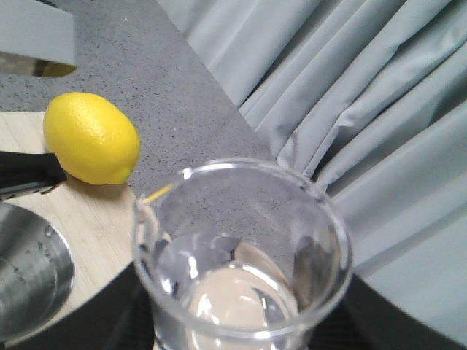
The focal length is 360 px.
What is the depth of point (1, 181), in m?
0.174
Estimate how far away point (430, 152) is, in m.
0.483
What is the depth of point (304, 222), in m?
0.095
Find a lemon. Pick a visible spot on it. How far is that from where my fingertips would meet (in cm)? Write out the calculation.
Where the fingertips would meet: at (238, 264), depth ~ 11.7 cm
Lemon: at (90, 138), depth ~ 27.2 cm
Forward = object depth - fingertip depth = 27.2 - 11.7 = 15.5 cm
Right of the fingertips ~ -11.1 cm
Down from the fingertips ~ -5.4 cm
Distance = sqrt(forward**2 + right**2 + down**2) = sqrt(15.5**2 + (-11.1)**2 + (-5.4)**2) = 19.8 cm
